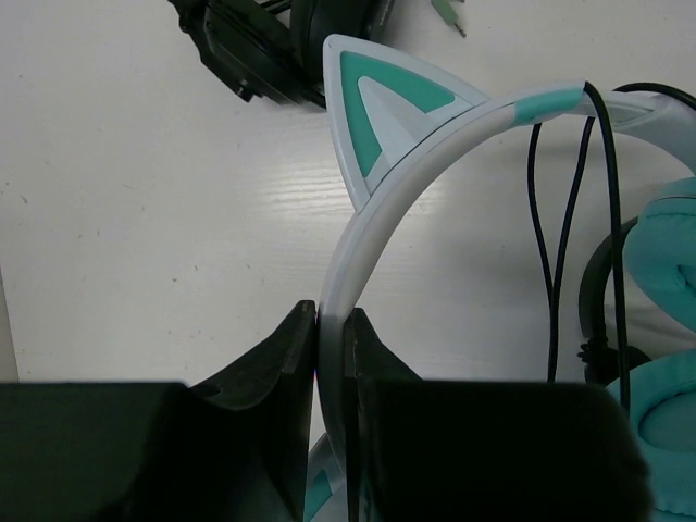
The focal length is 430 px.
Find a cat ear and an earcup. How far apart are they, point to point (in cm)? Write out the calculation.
Cat ear: at (389, 98), depth ≈ 12.5 cm
Earcup: at (660, 244), depth ≈ 15.6 cm
Gap in the image plane ≈ 11.1 cm
Depth gap = 15.6 − 12.5 = 3.1 cm
Distance = √(gap in the image plane² + depth gap²) = √(11.1² + 3.1²) = 11.5 cm
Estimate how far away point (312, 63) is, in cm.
25.4
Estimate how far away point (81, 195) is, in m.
0.392
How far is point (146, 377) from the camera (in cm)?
40.3
